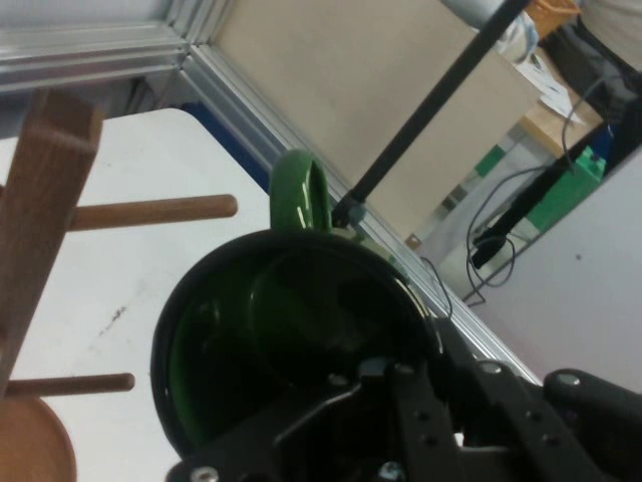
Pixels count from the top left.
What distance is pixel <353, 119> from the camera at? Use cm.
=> 94.5
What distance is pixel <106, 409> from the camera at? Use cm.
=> 48.4
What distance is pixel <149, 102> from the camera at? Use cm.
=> 109.7
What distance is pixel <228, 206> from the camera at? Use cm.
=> 22.4
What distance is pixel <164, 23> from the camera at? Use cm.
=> 98.8
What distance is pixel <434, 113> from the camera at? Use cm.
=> 72.5
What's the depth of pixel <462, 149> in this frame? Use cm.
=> 86.3
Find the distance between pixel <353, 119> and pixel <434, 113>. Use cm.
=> 23.9
